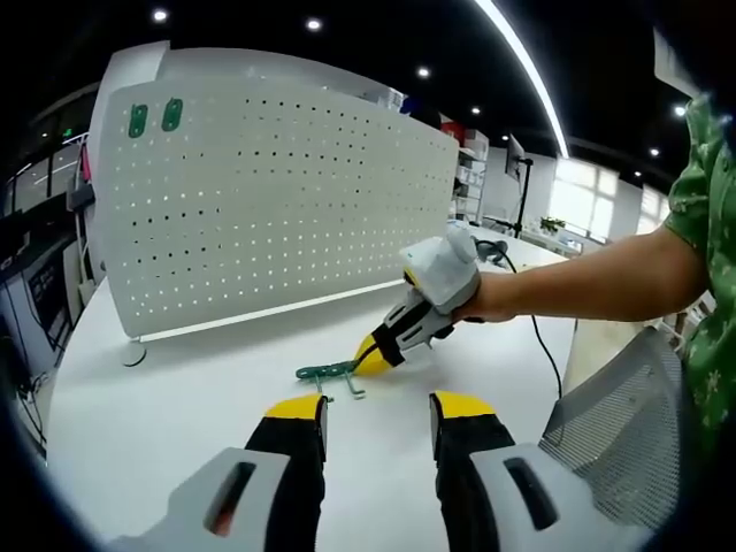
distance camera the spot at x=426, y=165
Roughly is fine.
Around 0.48 meters
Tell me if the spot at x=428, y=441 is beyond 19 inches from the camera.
No
